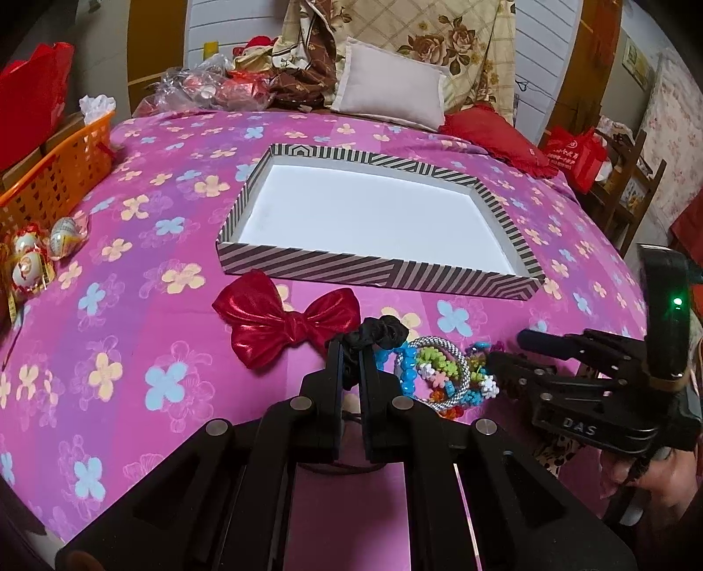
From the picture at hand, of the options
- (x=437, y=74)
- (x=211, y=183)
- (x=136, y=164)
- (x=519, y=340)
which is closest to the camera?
(x=519, y=340)

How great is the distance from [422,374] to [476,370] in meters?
0.042

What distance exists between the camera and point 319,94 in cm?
72.4

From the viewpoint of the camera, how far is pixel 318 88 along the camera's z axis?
696 mm

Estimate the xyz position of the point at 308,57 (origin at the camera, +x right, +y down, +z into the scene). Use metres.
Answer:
(-0.136, -0.789, 0.674)

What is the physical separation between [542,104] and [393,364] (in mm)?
1515

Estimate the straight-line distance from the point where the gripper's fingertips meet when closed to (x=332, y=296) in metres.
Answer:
0.086

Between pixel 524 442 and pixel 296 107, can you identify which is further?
pixel 296 107

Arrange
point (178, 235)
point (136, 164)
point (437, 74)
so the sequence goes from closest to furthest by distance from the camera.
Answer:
point (178, 235), point (136, 164), point (437, 74)

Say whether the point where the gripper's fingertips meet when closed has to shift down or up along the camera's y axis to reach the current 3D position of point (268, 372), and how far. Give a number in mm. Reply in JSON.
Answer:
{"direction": "down", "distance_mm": 24}

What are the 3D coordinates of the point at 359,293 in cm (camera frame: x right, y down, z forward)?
(1.0, 0.5, 23.3)

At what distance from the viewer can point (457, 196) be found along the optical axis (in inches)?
15.29

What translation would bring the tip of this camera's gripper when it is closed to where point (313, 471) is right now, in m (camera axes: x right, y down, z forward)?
(-0.021, 0.077, 0.005)

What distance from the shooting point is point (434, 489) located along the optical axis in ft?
0.150

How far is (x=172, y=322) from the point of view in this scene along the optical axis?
0.603 ft

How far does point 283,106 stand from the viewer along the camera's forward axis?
28.84 inches

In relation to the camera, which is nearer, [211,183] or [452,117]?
[211,183]

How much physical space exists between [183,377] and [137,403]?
0.044 m

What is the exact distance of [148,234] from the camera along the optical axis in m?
0.241

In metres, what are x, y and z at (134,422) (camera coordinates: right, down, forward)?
(-0.148, 0.094, 0.126)

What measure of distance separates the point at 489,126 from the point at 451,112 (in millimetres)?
242

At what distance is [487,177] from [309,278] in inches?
19.72

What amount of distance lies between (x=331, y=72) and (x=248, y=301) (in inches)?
36.50

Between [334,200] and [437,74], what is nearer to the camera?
[334,200]

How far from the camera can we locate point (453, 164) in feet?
1.637

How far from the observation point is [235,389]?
0.532ft

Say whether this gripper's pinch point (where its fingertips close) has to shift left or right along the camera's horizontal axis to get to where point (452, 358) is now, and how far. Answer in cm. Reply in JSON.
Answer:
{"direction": "right", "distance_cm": 7.7}
